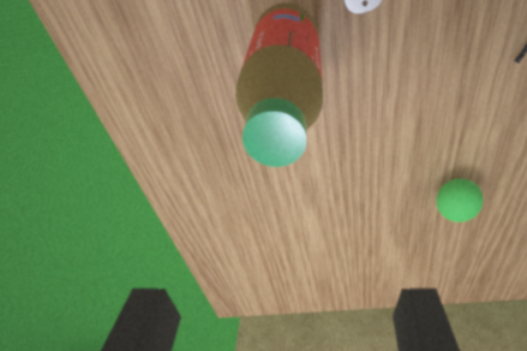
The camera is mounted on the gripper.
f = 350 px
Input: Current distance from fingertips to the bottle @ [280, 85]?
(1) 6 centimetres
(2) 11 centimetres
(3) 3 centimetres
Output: 2
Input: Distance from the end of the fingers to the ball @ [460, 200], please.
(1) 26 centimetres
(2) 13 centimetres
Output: 1
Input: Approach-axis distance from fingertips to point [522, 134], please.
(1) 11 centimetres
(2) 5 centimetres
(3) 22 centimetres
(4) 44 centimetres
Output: 3
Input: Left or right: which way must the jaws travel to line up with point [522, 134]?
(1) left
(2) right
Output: 2
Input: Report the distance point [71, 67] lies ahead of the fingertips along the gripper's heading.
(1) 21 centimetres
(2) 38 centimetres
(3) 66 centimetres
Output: 1
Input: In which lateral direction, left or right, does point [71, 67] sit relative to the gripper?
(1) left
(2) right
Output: 1
